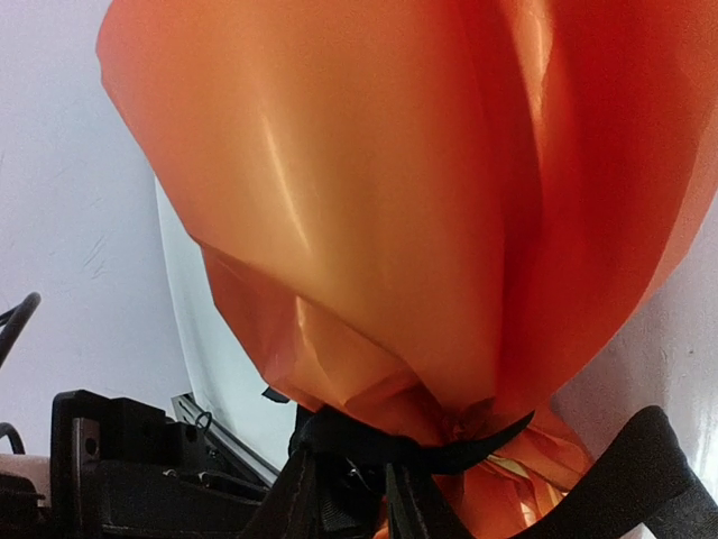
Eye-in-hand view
<question>What's the distance from my viewpoint to pixel x=176, y=350?</question>
<answer>The camera is 58.8 cm from pixel x=176, y=350.</answer>
<question>Which of these two is further from the camera: pixel x=76, y=286, pixel x=90, y=444?</question>
<answer>I'd go with pixel x=76, y=286.</answer>
<question>Tell me the distance from the viewpoint to pixel x=85, y=135.</question>
<answer>That's 49.8 cm.</answer>
<question>I need to know which is nearer the camera, pixel x=63, y=266 or pixel x=604, y=405.</question>
<answer>The nearer one is pixel x=604, y=405.</answer>
<question>How long would a straight line from pixel x=76, y=286 to pixel x=90, y=444 be?</question>
<answer>They're about 50.5 cm apart.</answer>
